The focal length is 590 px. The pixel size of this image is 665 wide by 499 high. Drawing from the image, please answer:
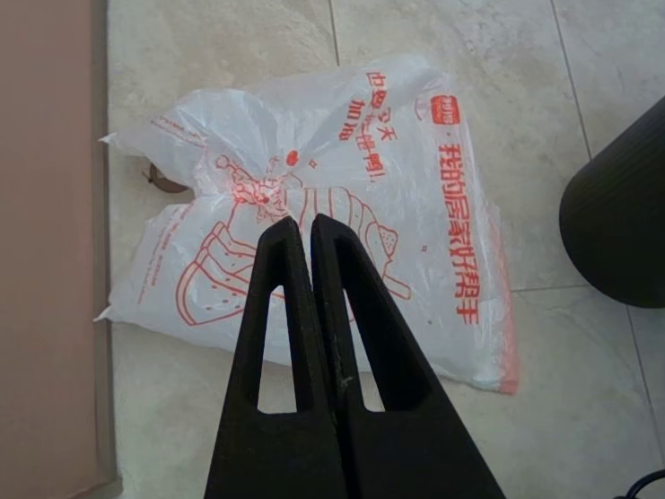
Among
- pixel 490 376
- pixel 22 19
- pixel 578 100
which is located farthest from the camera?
pixel 578 100

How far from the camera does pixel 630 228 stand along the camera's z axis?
612 millimetres

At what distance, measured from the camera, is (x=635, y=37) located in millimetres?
915

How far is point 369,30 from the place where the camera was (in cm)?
84.3

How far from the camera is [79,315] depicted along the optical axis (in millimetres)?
556

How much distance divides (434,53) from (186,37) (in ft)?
1.130

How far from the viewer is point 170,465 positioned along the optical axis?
2.039 ft

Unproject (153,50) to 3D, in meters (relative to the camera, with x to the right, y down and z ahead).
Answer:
(-0.243, -0.270, 0.778)

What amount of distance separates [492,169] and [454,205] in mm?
116

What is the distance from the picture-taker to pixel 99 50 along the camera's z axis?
2.366ft

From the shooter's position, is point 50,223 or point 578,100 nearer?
point 50,223

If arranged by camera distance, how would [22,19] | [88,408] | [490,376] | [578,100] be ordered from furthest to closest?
[578,100] > [490,376] > [88,408] > [22,19]

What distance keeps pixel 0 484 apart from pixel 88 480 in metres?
0.161

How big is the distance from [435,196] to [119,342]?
1.314 ft

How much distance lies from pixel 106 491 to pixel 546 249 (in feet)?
1.893

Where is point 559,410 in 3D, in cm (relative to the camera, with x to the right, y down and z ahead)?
(25.4, 18.3, 70.0)

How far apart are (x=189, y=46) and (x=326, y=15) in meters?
0.198

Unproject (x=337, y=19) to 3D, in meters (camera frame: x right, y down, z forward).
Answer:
(0.005, -0.324, 0.841)

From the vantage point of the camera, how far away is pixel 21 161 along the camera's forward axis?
1.521 feet

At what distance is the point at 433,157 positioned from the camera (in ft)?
2.342

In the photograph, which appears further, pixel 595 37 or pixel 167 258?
pixel 595 37

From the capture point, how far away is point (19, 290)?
0.441 m
